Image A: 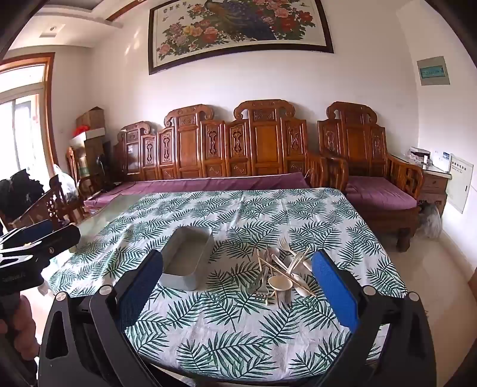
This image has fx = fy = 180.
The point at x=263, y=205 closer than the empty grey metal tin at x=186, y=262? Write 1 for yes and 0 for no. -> 0
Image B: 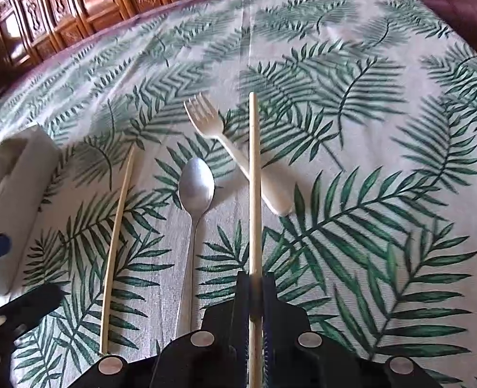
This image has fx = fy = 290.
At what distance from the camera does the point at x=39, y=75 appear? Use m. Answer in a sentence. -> From the viewpoint of this photo, the point at x=39, y=75 is 0.7 m away.
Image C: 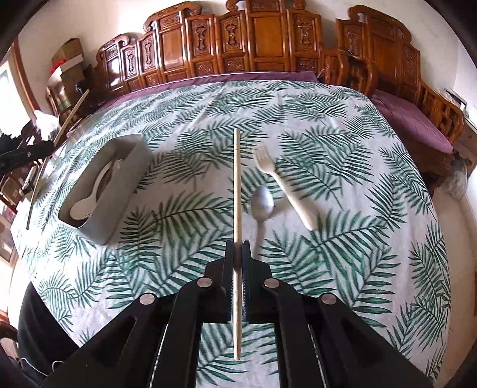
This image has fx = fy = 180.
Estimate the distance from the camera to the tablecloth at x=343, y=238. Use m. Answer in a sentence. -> Measured from the camera, the tablecloth at x=343, y=238 is 0.2 m away.
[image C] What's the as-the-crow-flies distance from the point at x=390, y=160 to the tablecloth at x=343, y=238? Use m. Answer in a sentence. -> In the real scene, the point at x=390, y=160 and the tablecloth at x=343, y=238 are separated by 0.2 m, point to point.
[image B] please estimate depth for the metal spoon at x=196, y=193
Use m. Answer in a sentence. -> The metal spoon at x=196, y=193 appears at a camera distance of 0.2 m.
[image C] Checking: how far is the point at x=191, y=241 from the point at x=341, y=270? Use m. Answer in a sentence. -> The estimated distance from the point at x=341, y=270 to the point at x=191, y=241 is 0.2 m.
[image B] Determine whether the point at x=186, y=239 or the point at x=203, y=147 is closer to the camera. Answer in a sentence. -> Looking at the point at x=186, y=239 and the point at x=203, y=147, the camera sits closer to the point at x=186, y=239.
